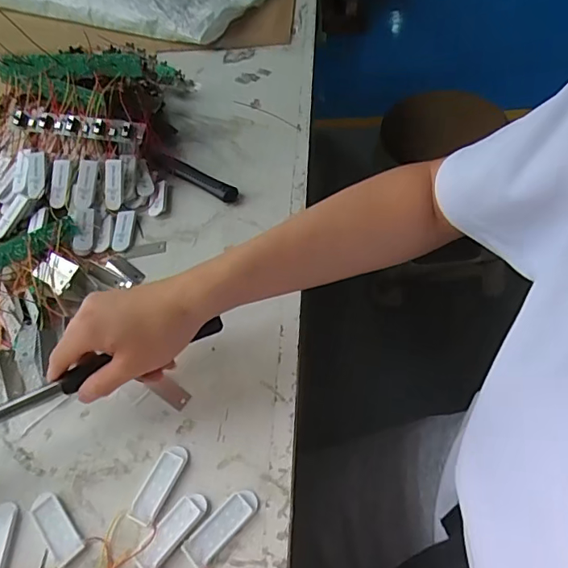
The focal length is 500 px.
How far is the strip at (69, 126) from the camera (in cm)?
59.3
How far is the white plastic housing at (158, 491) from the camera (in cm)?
37.6
